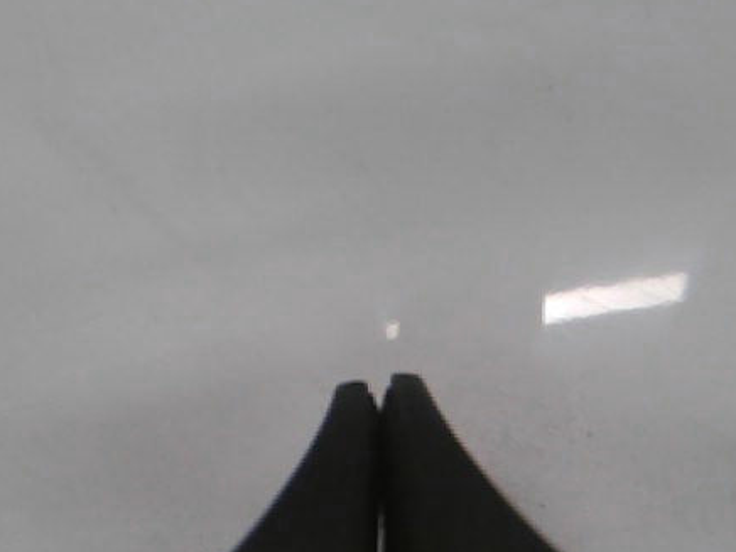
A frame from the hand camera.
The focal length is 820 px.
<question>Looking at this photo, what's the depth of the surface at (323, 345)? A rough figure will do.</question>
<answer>19 cm.</answer>
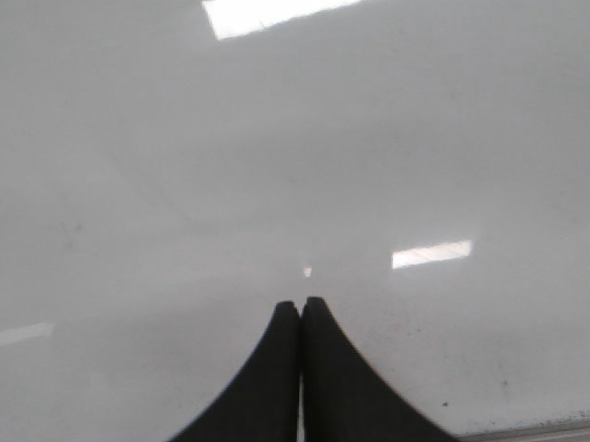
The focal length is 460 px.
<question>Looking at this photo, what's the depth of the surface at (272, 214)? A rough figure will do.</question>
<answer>19 cm.</answer>
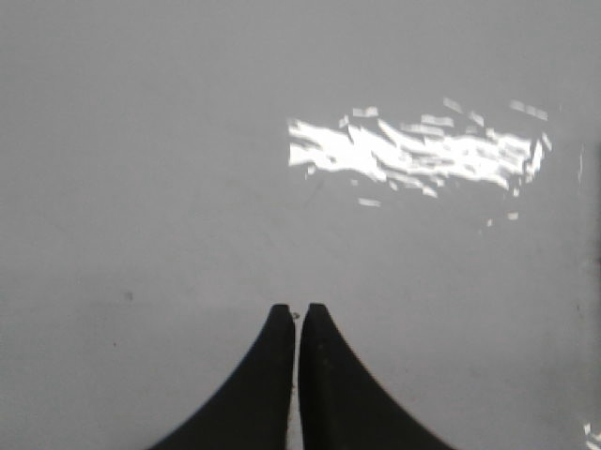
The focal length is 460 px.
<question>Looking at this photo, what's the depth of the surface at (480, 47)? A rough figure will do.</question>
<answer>21 cm.</answer>
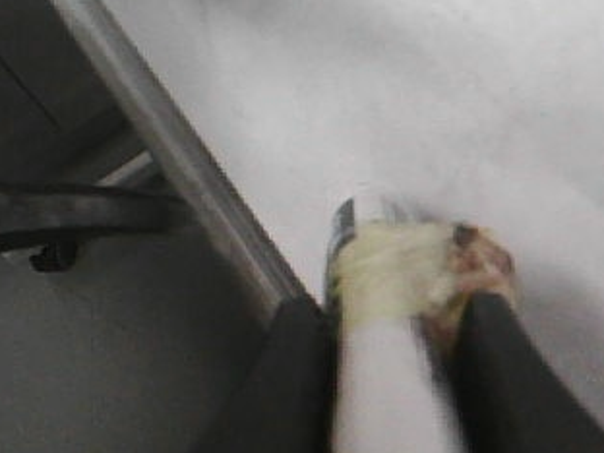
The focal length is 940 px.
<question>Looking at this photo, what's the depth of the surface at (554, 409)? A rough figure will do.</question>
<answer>9 cm.</answer>
